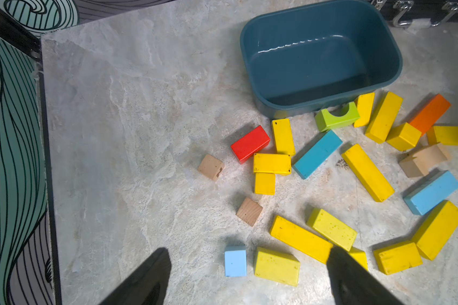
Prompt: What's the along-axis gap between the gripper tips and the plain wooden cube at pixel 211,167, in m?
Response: 0.169 m.

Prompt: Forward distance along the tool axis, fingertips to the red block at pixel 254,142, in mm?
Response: 195 mm.

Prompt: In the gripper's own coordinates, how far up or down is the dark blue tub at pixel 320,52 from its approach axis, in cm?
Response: Up by 8.8 cm.

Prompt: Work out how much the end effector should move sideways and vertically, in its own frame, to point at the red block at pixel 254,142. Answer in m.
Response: Right by 0.009 m; down by 0.030 m.

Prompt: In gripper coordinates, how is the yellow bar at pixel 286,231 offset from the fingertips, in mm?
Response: Right by 56 mm; down by 135 mm; forward by 126 mm.

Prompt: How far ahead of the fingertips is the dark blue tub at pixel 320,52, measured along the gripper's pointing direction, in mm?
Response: 331 mm.

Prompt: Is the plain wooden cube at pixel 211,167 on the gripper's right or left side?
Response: Left.

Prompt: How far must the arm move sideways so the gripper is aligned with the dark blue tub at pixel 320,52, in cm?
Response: Right by 14.0 cm.

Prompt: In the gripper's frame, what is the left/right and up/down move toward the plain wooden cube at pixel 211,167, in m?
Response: Left by 0.056 m; down by 0.057 m.

